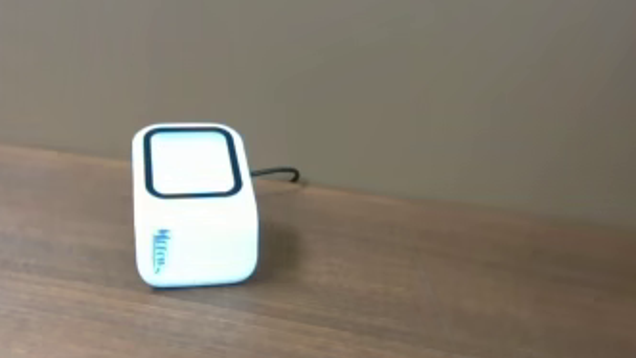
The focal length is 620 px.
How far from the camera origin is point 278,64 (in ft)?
1.982

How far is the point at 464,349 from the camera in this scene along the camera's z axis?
0.417 meters

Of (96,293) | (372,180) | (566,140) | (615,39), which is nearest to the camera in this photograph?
(96,293)

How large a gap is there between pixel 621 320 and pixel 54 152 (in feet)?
1.854

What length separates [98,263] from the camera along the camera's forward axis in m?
0.471

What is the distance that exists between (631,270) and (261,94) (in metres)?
0.368

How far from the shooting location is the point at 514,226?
594 mm

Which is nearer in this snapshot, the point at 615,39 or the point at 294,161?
the point at 615,39

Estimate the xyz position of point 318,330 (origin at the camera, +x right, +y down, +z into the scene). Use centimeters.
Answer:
(0.0, 10.3, 42.0)

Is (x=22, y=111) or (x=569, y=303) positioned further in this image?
(x=22, y=111)

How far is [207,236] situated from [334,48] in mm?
240

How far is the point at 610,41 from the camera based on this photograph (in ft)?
1.813

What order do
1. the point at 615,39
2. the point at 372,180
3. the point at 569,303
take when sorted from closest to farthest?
the point at 569,303 < the point at 615,39 < the point at 372,180

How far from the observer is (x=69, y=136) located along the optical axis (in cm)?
67.1

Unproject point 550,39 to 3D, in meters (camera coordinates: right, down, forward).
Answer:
(0.202, -0.122, 0.559)

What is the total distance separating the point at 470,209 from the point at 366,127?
131mm

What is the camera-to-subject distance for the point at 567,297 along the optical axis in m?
0.488

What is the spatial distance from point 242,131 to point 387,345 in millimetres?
302

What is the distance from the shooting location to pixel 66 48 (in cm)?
63.2

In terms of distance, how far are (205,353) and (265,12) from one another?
0.334m

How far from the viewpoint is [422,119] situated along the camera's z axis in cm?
60.4

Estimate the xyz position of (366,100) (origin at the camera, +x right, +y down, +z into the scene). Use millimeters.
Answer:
(46, -75, 604)
